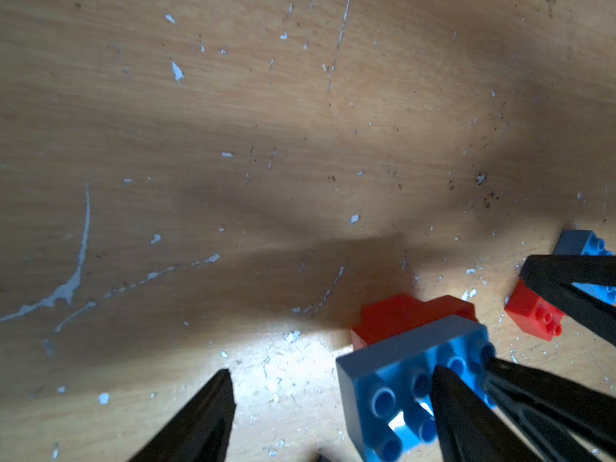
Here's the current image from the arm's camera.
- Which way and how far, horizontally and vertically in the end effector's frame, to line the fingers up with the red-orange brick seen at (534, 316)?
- right: 146 mm, down: 43 mm
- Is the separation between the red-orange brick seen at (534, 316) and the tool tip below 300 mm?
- yes
